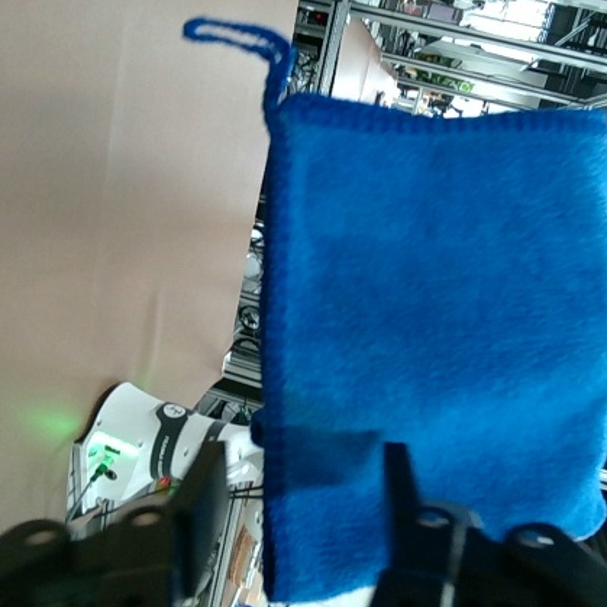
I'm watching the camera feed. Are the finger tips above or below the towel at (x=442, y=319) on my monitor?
In the shot, the finger tips are below the towel at (x=442, y=319).
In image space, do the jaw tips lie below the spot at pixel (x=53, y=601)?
No.
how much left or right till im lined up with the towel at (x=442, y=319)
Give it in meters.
About 0.039 m right, I think.
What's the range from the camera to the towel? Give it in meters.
It's 0.158 m away.
